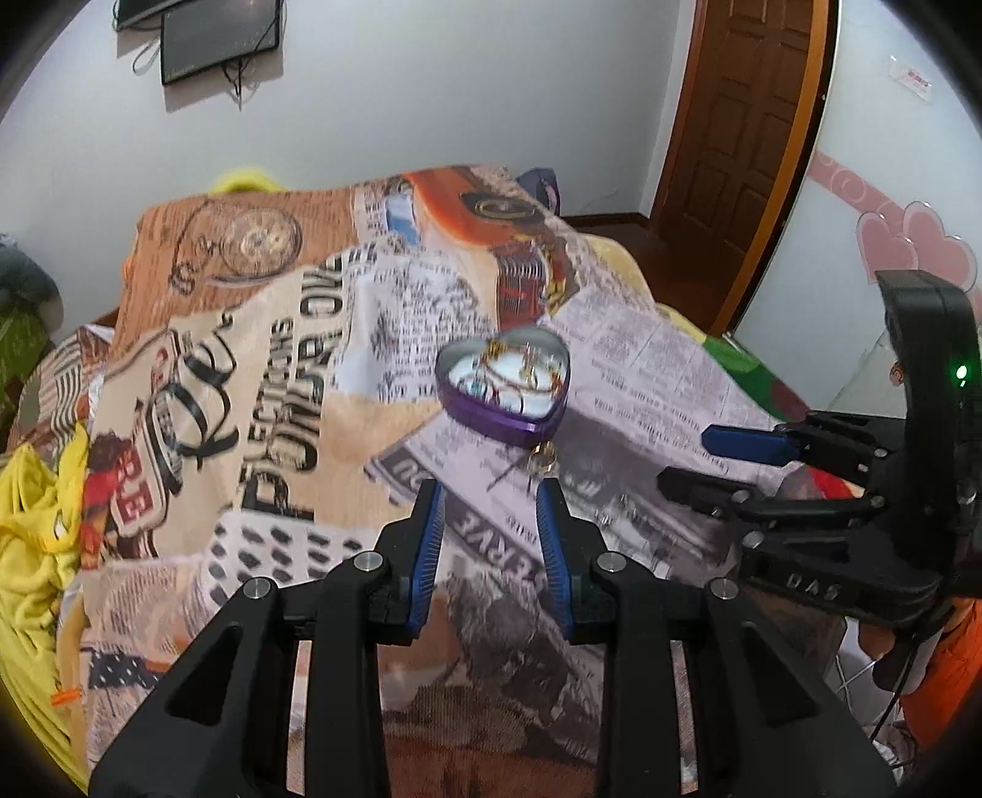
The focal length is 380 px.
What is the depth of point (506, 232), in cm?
57.3
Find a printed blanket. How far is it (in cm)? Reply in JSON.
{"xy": [295, 393], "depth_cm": 24.0}
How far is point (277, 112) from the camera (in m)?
0.81
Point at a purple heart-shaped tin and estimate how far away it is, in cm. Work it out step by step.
Pixel: (505, 393)
Edges: (436, 387), (568, 387)
Apparent size = 568 - 436 = 132 px
Physical size ≈ 9.2 cm
Depth = focal length * physical size / apparent size = 380 * 9.2 / 132 = 26.5 cm
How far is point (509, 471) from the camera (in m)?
0.24
